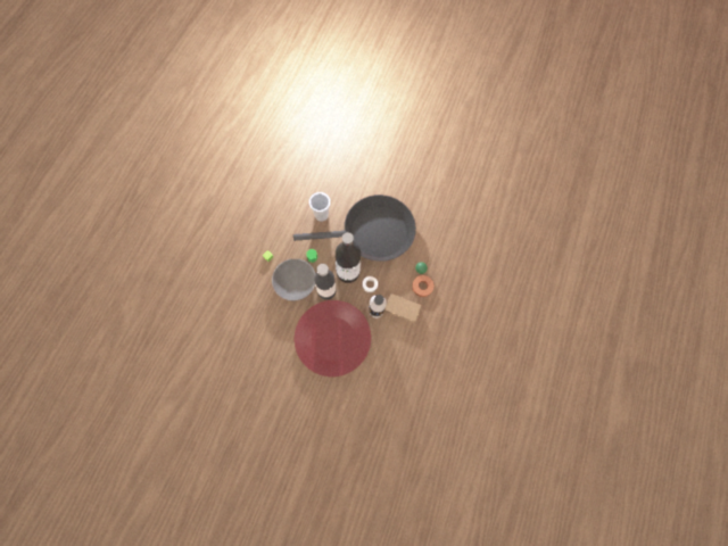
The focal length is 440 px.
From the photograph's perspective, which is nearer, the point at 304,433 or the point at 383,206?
the point at 304,433

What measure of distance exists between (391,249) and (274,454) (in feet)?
2.391

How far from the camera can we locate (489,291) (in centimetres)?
143.5

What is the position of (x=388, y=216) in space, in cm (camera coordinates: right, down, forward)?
(8.4, -19.4, 150.2)

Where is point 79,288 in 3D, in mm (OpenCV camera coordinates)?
(-914, 49, 1397)

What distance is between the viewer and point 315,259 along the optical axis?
1436 millimetres

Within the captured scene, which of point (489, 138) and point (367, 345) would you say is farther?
point (489, 138)

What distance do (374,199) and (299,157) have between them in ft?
1.060

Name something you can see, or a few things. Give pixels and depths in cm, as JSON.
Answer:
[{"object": "bowl", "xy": [294, 279], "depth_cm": 142.4}, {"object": "plate", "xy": [332, 338], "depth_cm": 136.9}, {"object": "box", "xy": [402, 308], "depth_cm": 137.9}, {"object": "bottle", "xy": [324, 282], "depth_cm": 125.6}]

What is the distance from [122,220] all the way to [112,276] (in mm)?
201

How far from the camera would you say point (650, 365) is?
137.8 cm

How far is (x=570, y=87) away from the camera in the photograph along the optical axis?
1696mm

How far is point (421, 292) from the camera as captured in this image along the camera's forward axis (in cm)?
140.7

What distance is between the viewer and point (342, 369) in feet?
4.360

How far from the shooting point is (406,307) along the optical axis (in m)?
1.380

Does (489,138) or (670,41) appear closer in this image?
(489,138)

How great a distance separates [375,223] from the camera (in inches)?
58.76

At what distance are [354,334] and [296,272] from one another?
0.281 metres
